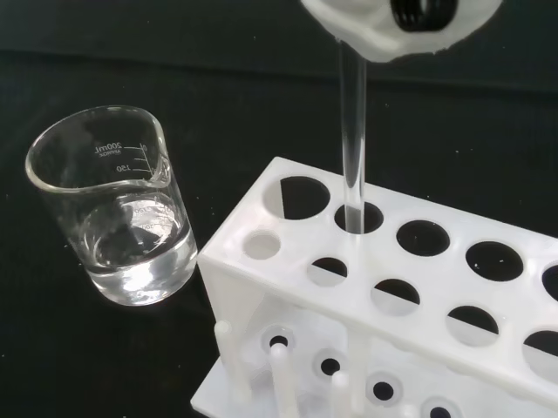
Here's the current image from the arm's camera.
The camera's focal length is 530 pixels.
Which lies at the greater depth: the point at (282, 239) or the point at (189, 70)? Return JSON.
Answer:
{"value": "point at (189, 70)"}
Which lies at the greater depth: the point at (279, 369) or the point at (479, 119)? Return JSON.
Answer:
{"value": "point at (479, 119)"}
Which lies at the greater depth: the point at (476, 35) or the point at (336, 331)? Return JSON.
Answer:
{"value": "point at (476, 35)"}
Guess how far the point at (71, 174) is from the lens. I need it in inches. Return JSON.
Answer:
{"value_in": 11.6}
Say how far the point at (476, 35) is from the point at (71, 174). I need it in inches. Return JSON.
Answer:
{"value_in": 15.1}
distance from the point at (189, 70) to the point at (336, 331) (inches)? Return JSON.
Answer:
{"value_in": 11.8}
